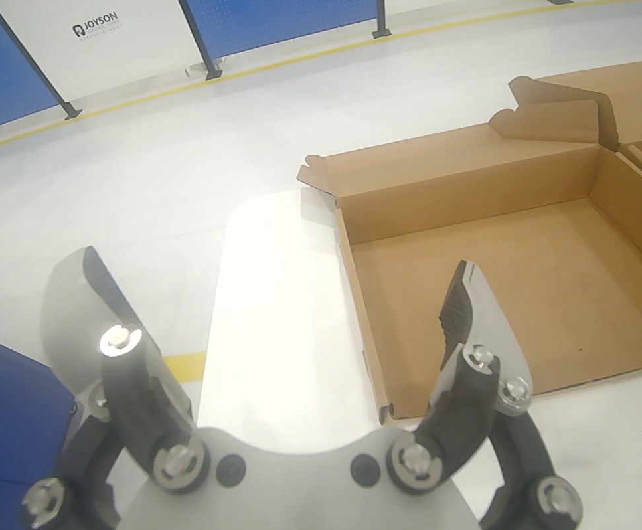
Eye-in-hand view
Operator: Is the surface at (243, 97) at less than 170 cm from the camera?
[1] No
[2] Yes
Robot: 1
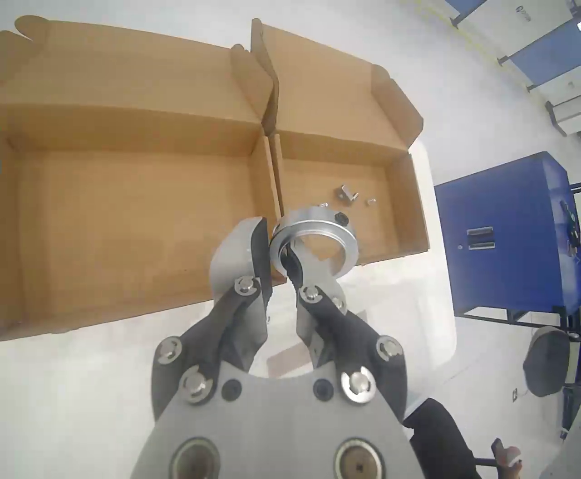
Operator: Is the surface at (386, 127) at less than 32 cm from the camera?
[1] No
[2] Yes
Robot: 1
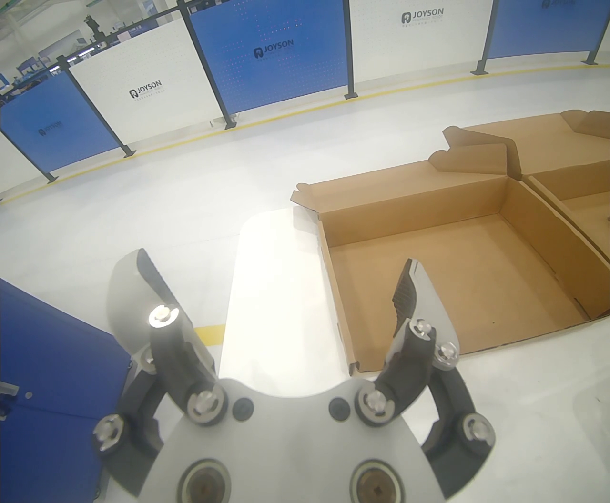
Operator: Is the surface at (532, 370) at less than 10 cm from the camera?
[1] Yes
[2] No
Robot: 2
